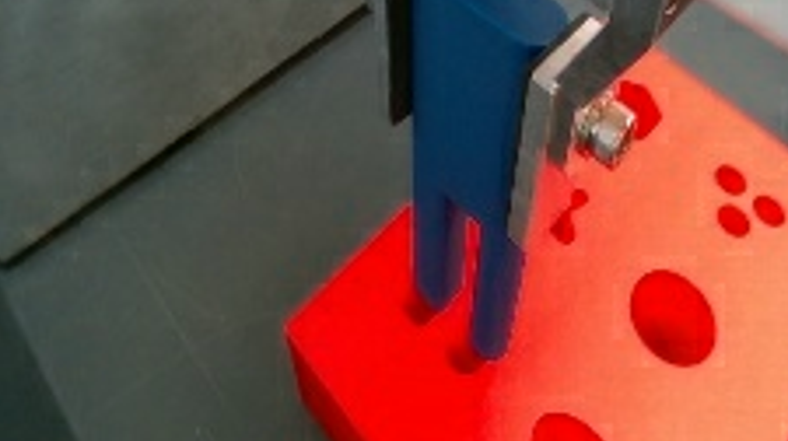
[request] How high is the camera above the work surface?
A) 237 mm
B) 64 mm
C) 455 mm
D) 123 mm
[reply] A) 237 mm
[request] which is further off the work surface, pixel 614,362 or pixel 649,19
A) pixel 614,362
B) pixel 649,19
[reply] B) pixel 649,19
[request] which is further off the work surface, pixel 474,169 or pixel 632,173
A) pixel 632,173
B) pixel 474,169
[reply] B) pixel 474,169
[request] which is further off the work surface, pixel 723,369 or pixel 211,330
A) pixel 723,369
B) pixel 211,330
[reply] A) pixel 723,369
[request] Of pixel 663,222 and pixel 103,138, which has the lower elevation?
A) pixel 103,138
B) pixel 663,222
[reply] A) pixel 103,138
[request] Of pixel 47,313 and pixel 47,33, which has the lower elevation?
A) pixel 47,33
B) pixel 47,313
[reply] B) pixel 47,313
